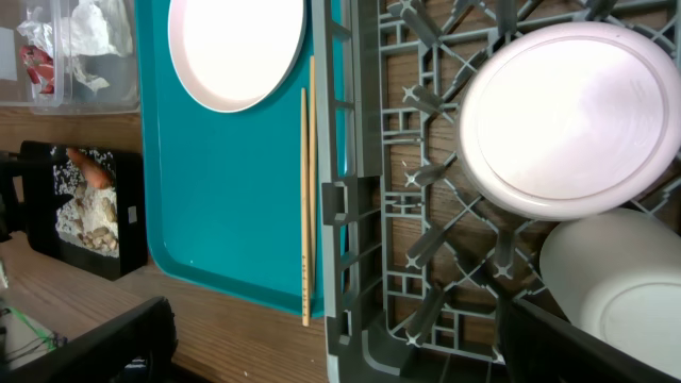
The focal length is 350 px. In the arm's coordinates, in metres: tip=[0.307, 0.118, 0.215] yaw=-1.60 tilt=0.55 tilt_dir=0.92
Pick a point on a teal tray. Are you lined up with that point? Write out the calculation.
Teal tray: at (220, 157)
Going straight down, the gripper lands at: (454, 204)
Error right in the picture ≈ -0.267 m
Error up in the picture ≈ 0.034 m
Picture right, in the arm's axes = (cos(yaw), sin(yaw)) = (cos(-1.60), sin(-1.60)) = (-0.029, -1.000)
Picture up, in the arm's axes = (-sin(yaw), cos(yaw)) = (1.000, -0.029)
Move = error right * picture right + error up * picture up = -0.267 * (-0.029, -1.000) + 0.034 * (1.000, -0.029) = (0.042, 0.266) m
New position = tip + move = (0.307, 0.118) + (0.042, 0.266) = (0.349, 0.384) m
Length of the move = sqrt(0.042^2 + 0.266^2) = 0.269 m
Lined up (within 0.02 m)? 0.269 >= 0.02, so no
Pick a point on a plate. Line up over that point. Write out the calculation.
Plate: at (570, 121)
Going straight down, the gripper lands at: (454, 204)
Error right in the picture ≈ 0.066 m
Error up in the picture ≈ 0.060 m
Picture right, in the arm's axes = (cos(yaw), sin(yaw)) = (cos(-1.60), sin(-1.60)) = (-0.029, -1.000)
Picture up, in the arm's axes = (-sin(yaw), cos(yaw)) = (1.000, -0.029)
Move = error right * picture right + error up * picture up = 0.066 * (-0.029, -1.000) + 0.060 * (1.000, -0.029) = (0.058, -0.068) m
New position = tip + move = (0.307, 0.118) + (0.058, -0.068) = (0.365, 0.050) m
Length of the move = sqrt(0.058^2 + (-0.068)^2) = 0.089 m
Lined up before the move (within 0.02 m)? 0.089 >= 0.02, so no
